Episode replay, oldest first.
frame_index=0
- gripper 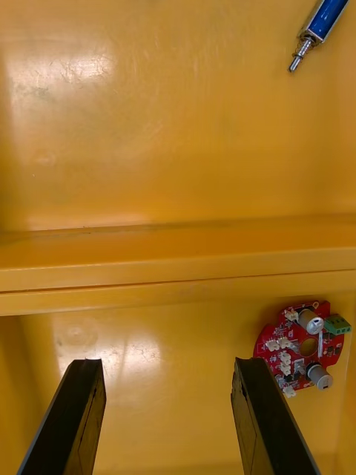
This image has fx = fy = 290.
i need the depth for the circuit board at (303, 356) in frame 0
26.4 centimeters
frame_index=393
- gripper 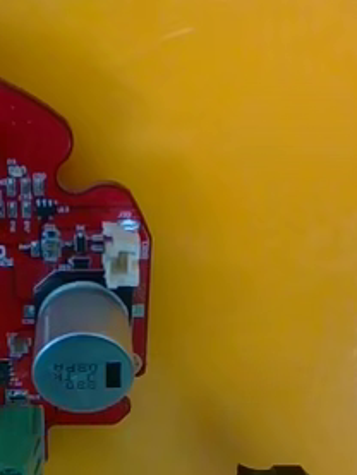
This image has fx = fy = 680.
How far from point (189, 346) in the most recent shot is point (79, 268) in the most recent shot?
3.1 centimeters
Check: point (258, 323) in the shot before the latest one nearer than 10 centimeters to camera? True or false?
false
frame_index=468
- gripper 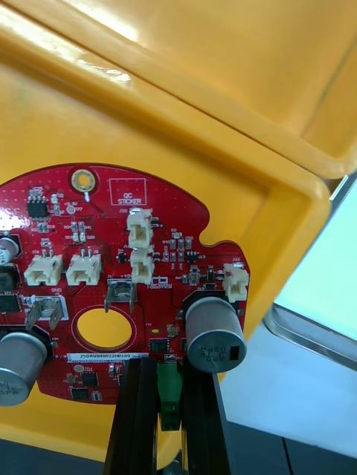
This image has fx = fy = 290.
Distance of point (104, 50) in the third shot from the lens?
16.8 centimeters
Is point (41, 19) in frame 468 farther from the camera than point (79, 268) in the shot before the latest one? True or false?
true
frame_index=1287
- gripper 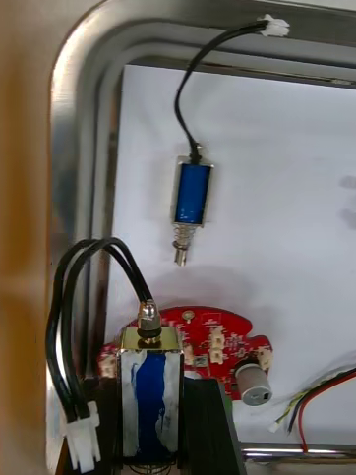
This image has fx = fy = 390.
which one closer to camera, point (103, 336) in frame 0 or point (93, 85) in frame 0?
point (93, 85) in frame 0
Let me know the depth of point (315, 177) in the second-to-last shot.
20.3 centimeters
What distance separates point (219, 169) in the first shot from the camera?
22.4 centimeters
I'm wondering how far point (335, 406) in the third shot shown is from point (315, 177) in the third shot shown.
32.9 centimeters
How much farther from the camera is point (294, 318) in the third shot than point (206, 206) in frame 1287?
12.1 centimeters
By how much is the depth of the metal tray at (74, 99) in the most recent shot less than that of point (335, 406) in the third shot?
23.2 centimeters
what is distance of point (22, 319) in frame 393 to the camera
11.9 centimeters
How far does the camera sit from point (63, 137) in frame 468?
23.8 centimeters
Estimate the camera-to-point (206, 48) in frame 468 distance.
22.9 centimeters
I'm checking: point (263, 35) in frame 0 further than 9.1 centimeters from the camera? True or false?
true
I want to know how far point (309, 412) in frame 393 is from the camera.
14.4 centimeters
